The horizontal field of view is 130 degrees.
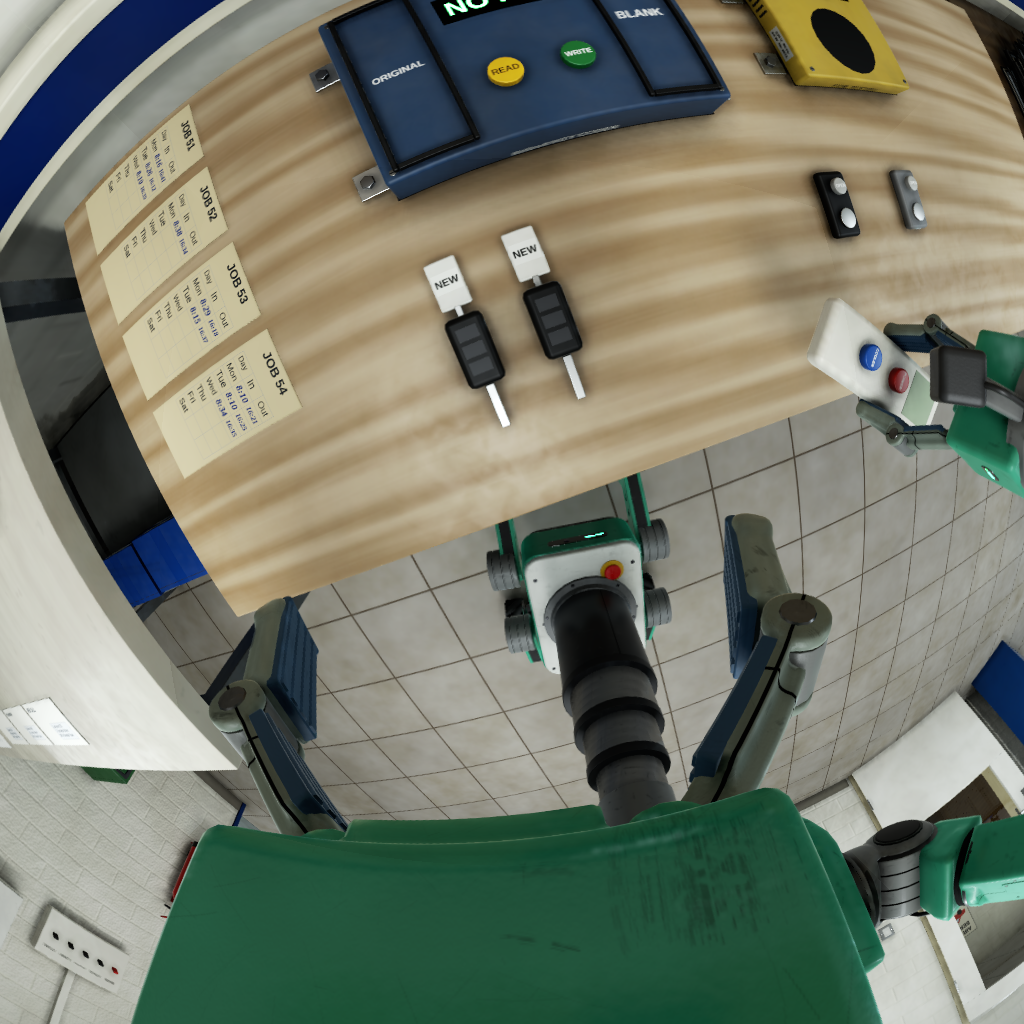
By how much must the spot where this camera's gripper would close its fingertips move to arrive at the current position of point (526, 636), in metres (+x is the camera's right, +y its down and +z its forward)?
(0.035, 0.263, 0.883)

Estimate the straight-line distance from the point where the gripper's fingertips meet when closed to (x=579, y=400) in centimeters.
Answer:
29.6

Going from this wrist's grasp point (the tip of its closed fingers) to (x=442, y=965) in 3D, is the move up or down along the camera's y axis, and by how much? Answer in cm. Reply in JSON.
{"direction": "down", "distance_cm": 1.6}

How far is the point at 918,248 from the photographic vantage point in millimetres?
302

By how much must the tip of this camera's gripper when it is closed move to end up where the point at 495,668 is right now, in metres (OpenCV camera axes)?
(-0.055, 0.515, 1.359)

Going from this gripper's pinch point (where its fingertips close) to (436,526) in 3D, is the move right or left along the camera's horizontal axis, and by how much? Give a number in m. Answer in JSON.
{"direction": "left", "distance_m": 0.072}

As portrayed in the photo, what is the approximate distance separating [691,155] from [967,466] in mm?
1974

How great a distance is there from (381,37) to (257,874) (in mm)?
466

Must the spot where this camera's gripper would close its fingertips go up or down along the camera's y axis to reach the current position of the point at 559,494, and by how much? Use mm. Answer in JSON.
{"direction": "up", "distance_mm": 40}

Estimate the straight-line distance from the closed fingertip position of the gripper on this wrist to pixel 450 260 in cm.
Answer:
31.5

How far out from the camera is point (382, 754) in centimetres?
170.0

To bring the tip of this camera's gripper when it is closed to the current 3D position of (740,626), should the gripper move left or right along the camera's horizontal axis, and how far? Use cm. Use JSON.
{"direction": "right", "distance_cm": 5.0}

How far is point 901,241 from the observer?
0.993ft

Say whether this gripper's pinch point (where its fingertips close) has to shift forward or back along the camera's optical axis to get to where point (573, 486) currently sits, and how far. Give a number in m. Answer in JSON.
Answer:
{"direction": "forward", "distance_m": 0.294}

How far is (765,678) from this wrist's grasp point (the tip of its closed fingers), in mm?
76

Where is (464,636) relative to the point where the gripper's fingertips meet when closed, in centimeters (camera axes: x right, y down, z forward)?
(-15.3, 38.3, 130.1)

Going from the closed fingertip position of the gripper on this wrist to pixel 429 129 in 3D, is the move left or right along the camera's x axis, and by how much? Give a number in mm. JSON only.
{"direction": "left", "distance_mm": 60}

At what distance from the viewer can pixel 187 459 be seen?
39.9cm

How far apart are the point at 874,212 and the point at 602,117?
0.32 metres

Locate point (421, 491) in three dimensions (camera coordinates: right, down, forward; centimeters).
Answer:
(-8.6, -1.9, 42.0)
